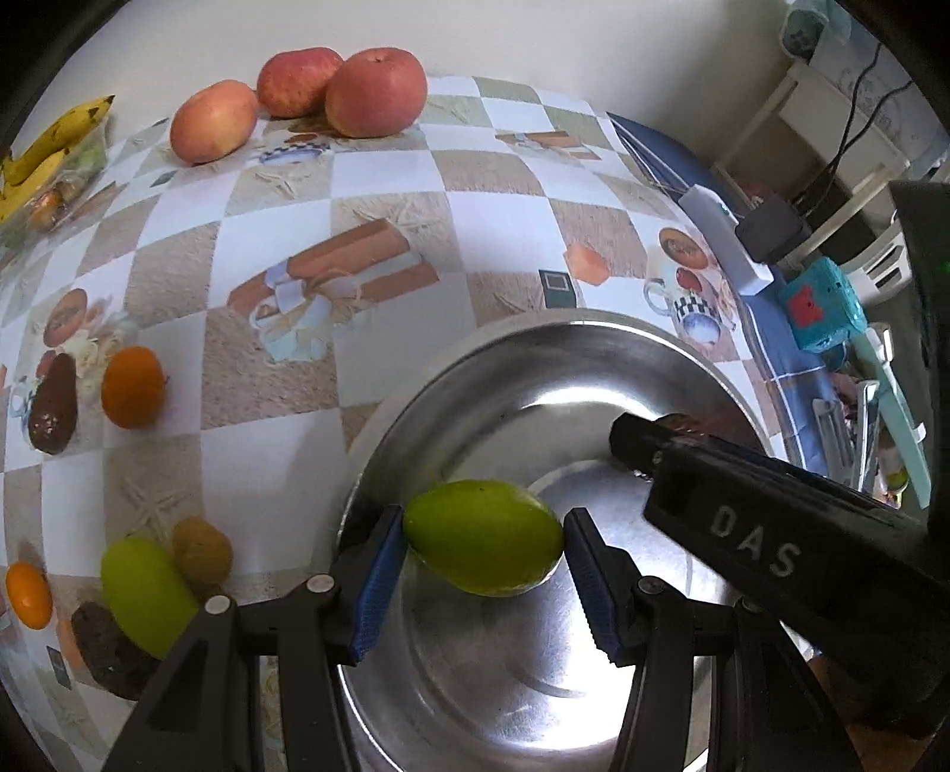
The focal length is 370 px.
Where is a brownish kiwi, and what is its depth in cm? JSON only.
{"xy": [201, 549], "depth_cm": 9.5}
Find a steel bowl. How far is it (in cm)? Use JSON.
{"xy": [475, 380], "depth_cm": 13.7}
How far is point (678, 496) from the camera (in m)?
0.063
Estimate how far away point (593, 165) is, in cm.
25.5
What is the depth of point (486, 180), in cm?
19.7
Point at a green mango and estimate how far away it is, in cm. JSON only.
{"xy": [483, 537], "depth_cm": 10.2}
